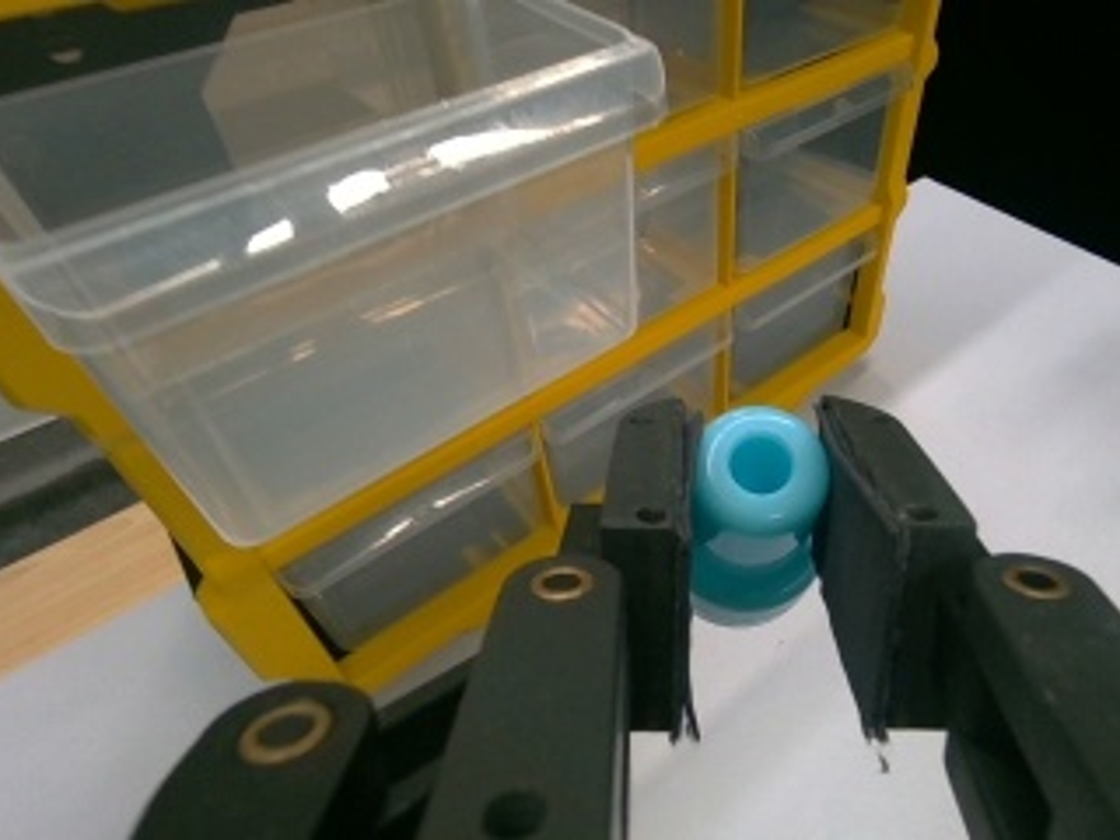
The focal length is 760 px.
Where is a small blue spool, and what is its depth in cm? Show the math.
Pixel: (761, 477)
Edge pixels: (761, 407), (761, 621)
Apparent span = 621 − 407 = 214 px
Actual span ≈ 2.8 cm
Depth = focal length × actual span ÷ apparent span = 760 × 2.8 ÷ 214 = 9.9 cm
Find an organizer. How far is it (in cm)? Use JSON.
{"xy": [341, 250], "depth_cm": 12.8}
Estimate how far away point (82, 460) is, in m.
1.302
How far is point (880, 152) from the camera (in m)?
0.415
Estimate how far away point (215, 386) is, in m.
0.143
